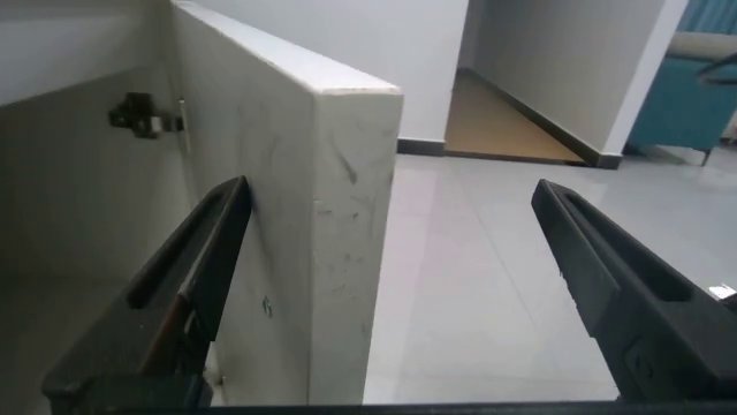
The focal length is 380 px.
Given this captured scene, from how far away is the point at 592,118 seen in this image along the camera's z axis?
6.506ft

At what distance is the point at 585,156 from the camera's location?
199.6 cm

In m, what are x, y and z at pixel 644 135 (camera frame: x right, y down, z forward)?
(1.422, -0.401, 1.934)

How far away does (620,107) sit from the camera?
182.9 cm

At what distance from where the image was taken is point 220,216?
111 mm

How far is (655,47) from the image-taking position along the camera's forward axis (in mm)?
1714

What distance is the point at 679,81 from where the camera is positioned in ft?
5.88

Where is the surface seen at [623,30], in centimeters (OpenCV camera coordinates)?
(122.4, -87.4, 179.8)

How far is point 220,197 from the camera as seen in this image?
119mm

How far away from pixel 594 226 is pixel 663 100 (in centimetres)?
230.3

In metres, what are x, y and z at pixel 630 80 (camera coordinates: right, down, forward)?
(1.239, -0.628, 1.773)

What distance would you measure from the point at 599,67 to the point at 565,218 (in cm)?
227.2

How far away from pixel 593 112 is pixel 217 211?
2.31 metres

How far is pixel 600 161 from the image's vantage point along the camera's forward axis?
1.92 m

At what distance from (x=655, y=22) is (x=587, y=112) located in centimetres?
47.4

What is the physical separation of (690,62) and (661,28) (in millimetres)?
250

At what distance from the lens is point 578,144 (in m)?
2.03

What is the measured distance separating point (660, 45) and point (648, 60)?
2.92 inches
